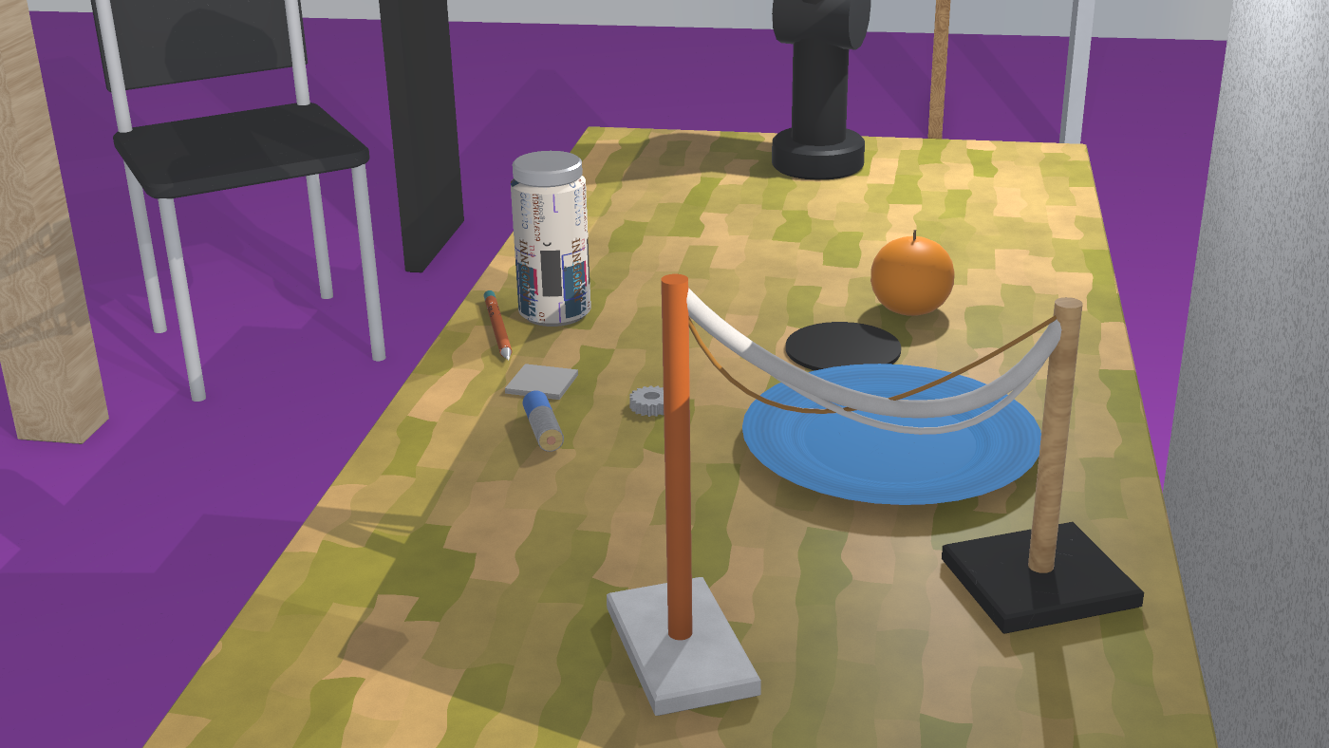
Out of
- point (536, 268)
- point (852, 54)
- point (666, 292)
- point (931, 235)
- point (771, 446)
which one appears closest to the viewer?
point (666, 292)

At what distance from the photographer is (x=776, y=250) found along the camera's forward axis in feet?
5.35

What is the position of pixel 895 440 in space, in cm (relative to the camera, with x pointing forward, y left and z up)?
(124.9, -18.5, -5.3)

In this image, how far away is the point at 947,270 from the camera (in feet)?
4.74

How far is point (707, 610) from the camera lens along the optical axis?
1.02 metres

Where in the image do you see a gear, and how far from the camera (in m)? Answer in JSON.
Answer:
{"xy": [647, 401], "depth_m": 1.305}

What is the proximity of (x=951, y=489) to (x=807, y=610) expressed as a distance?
18.1cm

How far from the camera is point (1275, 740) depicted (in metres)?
1.41

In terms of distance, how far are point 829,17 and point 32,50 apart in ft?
5.41

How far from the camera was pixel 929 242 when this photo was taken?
4.768 ft

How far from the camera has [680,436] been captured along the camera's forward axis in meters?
0.93

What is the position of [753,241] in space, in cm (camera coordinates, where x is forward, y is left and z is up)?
(165.5, -9.4, 14.0)

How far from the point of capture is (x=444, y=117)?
12.583 feet

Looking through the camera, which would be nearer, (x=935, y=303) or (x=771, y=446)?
(x=771, y=446)

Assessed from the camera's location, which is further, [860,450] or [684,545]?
[860,450]

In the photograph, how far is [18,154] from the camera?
8.994 feet

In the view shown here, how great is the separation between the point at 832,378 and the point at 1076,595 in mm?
357

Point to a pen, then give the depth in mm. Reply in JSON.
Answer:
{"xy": [497, 325], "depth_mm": 1447}

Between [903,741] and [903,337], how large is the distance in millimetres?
572
